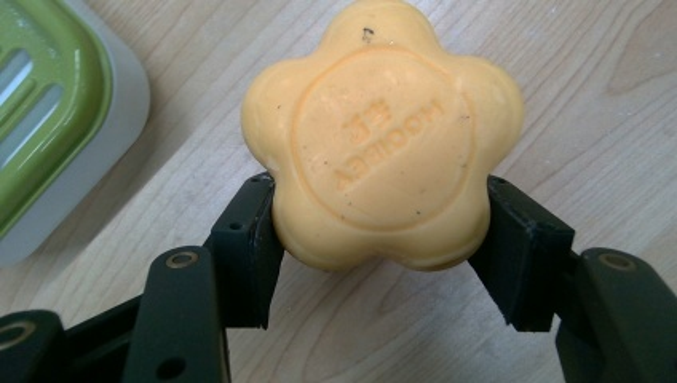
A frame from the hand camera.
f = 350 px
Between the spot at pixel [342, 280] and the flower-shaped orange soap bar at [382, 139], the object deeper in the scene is the spot at pixel [342, 280].
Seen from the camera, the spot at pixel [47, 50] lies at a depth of five inches.
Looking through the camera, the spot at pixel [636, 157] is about five inches away.
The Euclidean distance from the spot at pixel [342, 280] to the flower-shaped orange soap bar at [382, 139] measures three inches.
